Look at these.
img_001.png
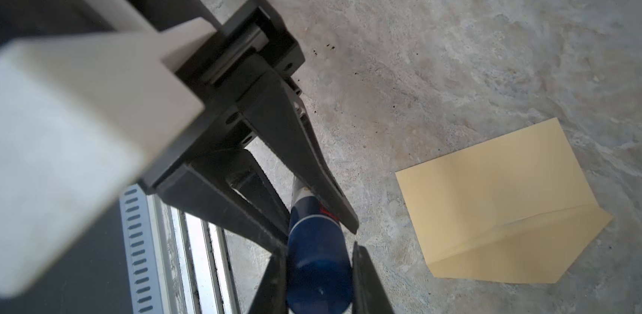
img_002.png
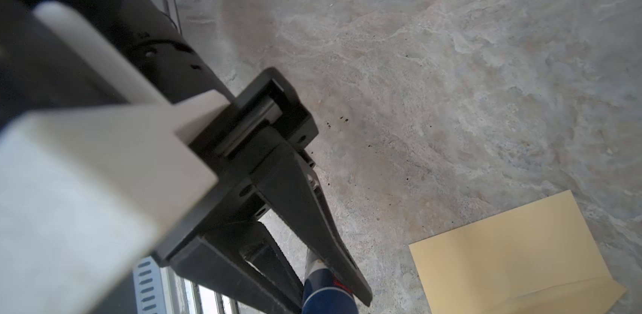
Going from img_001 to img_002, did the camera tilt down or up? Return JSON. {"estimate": "up"}
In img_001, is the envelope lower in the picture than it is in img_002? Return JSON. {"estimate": "no"}
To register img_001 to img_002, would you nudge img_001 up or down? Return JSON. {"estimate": "down"}
